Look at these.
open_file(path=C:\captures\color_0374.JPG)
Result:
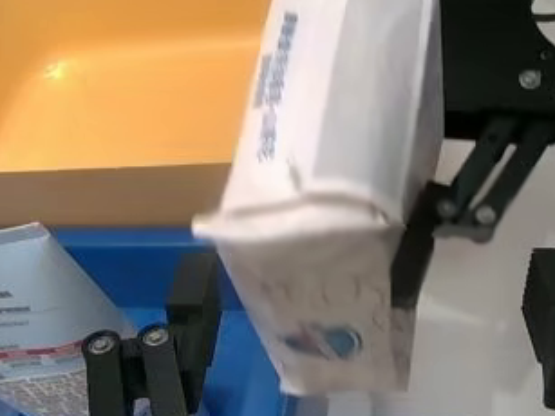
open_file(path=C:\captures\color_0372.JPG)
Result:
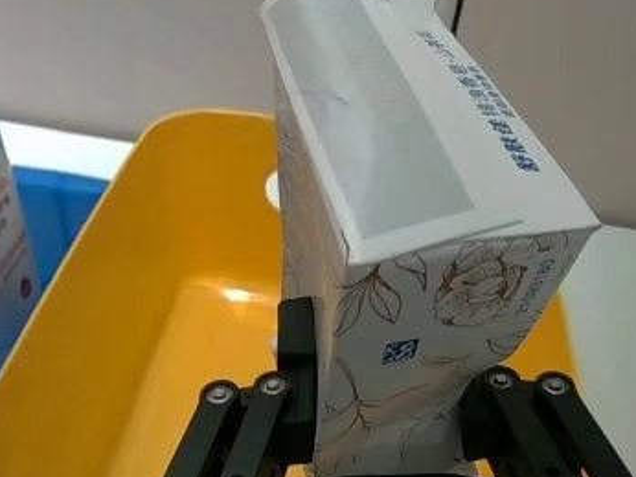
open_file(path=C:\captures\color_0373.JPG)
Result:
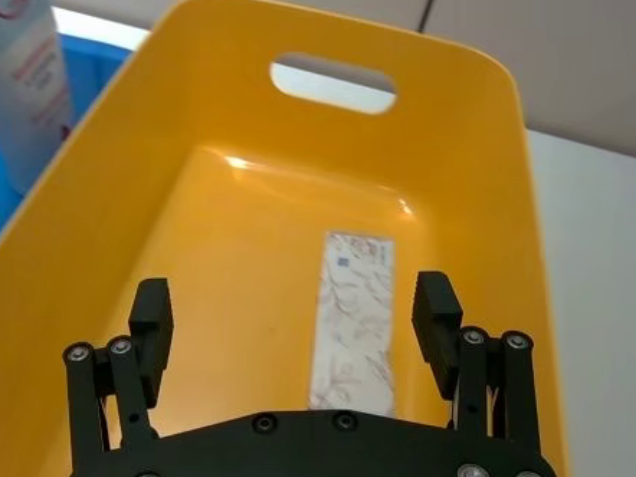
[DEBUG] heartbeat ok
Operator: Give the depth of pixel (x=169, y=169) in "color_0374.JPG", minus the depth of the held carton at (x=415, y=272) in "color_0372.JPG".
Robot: 17.4 cm
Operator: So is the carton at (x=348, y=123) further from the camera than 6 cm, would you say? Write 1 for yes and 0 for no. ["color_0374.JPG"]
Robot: 1
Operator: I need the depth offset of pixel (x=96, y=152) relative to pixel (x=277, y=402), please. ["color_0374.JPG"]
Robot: About 17.9 cm
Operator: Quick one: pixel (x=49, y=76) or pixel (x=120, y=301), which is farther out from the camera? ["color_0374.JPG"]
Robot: Pixel (x=49, y=76)
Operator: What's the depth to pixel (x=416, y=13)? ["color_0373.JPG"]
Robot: About 40.9 cm
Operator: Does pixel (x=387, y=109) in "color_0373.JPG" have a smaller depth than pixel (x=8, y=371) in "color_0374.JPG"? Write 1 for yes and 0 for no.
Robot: 0
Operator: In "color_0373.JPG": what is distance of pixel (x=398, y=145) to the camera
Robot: About 36.2 cm
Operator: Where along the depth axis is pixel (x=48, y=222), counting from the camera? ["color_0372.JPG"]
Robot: About 41.3 cm
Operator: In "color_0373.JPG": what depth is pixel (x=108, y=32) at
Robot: About 48.7 cm
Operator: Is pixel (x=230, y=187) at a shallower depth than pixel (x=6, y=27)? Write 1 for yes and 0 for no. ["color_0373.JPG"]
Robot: 0
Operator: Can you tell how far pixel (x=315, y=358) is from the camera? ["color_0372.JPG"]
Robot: About 15.8 cm
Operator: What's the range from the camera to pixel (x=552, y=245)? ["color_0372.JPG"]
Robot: About 11.1 cm
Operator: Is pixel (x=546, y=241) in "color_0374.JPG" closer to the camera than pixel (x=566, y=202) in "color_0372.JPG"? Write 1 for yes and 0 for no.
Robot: 0
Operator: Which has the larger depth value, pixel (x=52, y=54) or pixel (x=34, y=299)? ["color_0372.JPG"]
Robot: Pixel (x=52, y=54)
